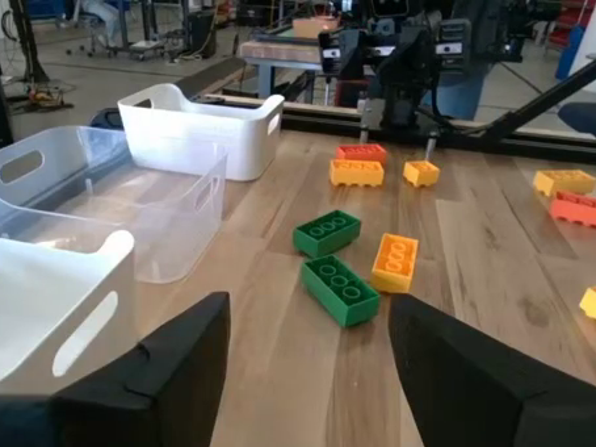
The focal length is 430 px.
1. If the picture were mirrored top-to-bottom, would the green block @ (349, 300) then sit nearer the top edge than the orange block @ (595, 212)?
Yes
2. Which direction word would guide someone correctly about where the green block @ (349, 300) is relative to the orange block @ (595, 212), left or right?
Left
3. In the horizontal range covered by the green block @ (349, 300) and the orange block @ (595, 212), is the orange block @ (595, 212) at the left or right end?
Right
